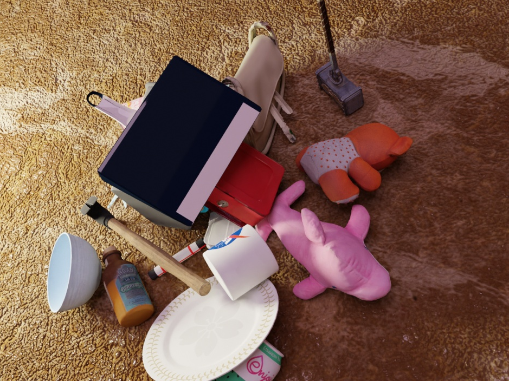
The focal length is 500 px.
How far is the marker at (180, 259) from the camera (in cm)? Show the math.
Edge pixels: (149, 277), (203, 242)
Actual size across the line of sight ≈ 12.3 cm
Size in pixels = √((203 − 149)² + (277 − 242)²) = 64 px
Depth = focal length × actual size / size in pixels = 500 × 12.3 / 64 = 96.1 cm
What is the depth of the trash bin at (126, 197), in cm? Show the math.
Edge pixels: (146, 83), (185, 229)
Actual size across the line of sight ≈ 28.8 cm
Size in pixels = √((185 − 146)² + (229 − 83)²) = 151 px
Depth = focal length × actual size / size in pixels = 500 × 28.8 / 151 = 95.4 cm
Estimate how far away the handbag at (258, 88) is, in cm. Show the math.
Edge pixels: (250, 25), (293, 142)
Actual size across the line of sight ≈ 23.9 cm
Size in pixels = √((293 − 250)² + (142 − 25)²) = 125 px
Depth = focal length × actual size / size in pixels = 500 × 23.9 / 125 = 95.6 cm
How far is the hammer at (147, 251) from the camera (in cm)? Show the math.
Edge pixels: (86, 203), (207, 294)
Actual size across the line of sight ≈ 28.0 cm
Size in pixels = √((207 − 86)² + (294 − 203)²) = 151 px
Depth = focal length × actual size / size in pixels = 500 × 28.0 / 151 = 92.7 cm
